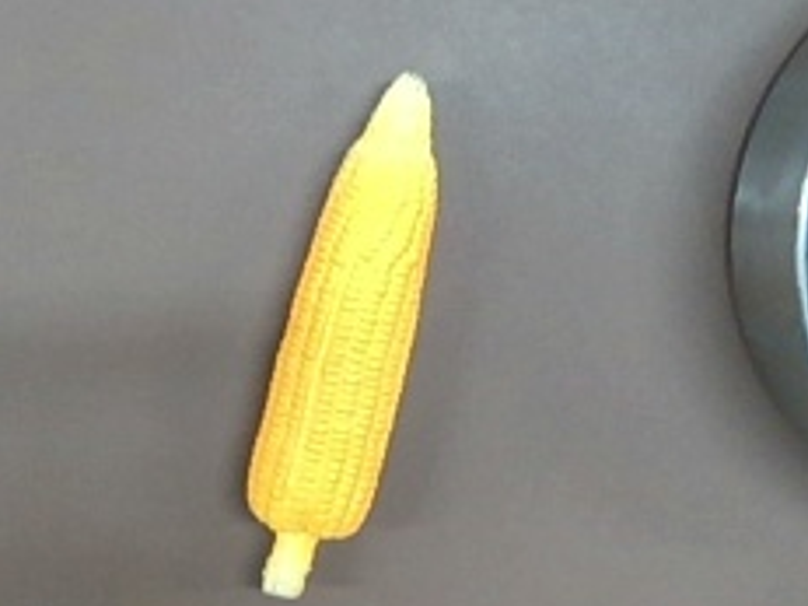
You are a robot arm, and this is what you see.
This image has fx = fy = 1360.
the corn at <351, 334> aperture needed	4.7 centimeters
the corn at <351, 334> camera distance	51.3 centimeters
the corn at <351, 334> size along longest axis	21.3 centimeters
